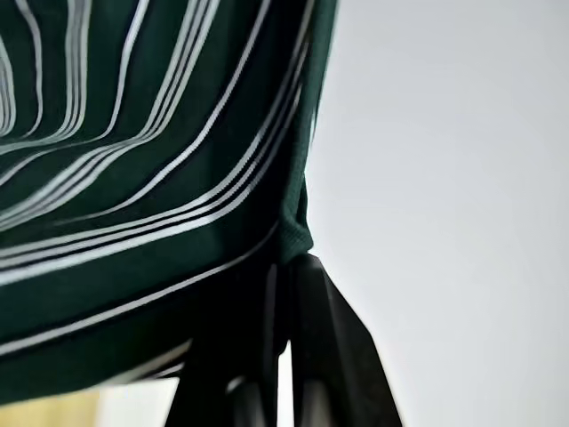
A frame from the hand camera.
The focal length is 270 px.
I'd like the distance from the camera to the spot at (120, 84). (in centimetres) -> 16.8
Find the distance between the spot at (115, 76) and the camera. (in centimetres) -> 16.8
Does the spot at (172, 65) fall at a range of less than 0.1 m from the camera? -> Nope
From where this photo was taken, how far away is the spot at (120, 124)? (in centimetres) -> 16.9
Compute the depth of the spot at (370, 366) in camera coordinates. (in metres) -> 0.060
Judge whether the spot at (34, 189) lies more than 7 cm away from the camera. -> Yep
